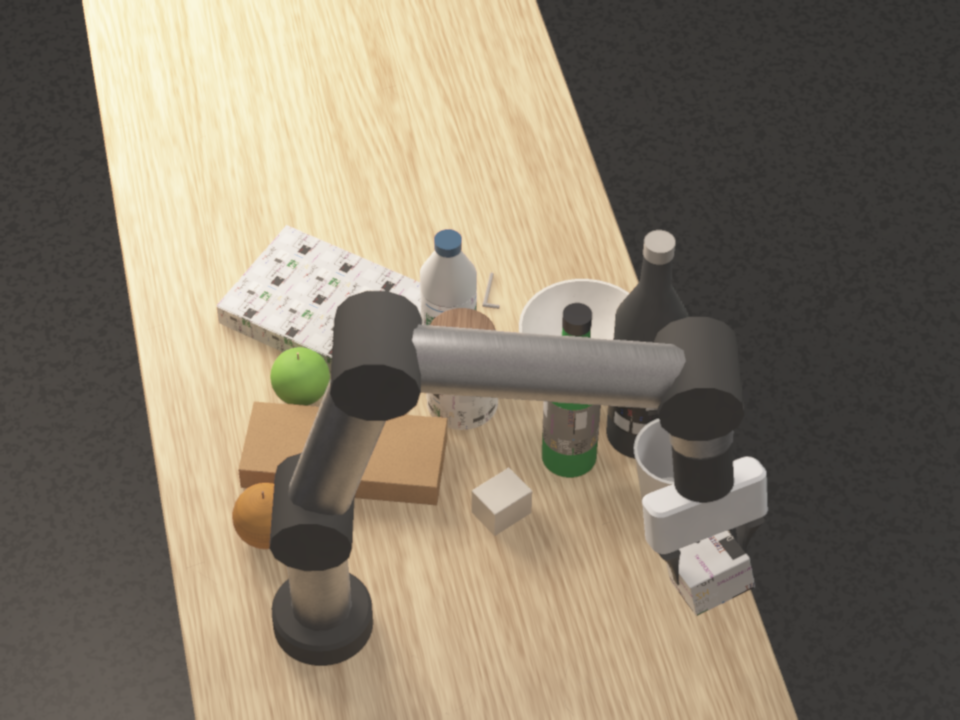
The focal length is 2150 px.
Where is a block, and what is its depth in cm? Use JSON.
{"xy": [501, 501], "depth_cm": 222.7}
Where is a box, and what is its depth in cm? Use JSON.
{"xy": [712, 572], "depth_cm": 206.9}
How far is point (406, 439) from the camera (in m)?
2.288
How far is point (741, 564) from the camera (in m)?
2.072
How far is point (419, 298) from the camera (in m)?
2.422
